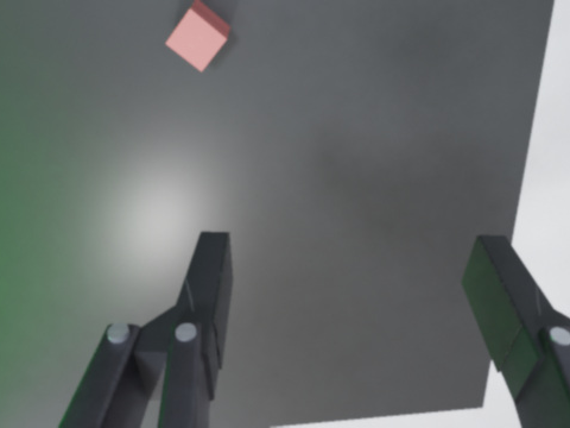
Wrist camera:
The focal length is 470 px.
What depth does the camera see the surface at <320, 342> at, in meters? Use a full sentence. Seen from the camera, the surface at <320, 342> lies at a depth of 0.540 m.
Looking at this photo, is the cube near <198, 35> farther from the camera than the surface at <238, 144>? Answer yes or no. no
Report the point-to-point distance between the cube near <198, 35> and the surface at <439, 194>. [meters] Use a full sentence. The vector from the cube near <198, 35> to the surface at <439, 194> has a length of 0.244 m.
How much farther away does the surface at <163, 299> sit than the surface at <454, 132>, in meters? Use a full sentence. Compared with the surface at <454, 132>, the surface at <163, 299> is farther from the lens by 0.115 m.
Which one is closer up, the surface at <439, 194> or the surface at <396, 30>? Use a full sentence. Between the surface at <439, 194> and the surface at <396, 30>, the one more in the foreground is the surface at <396, 30>.
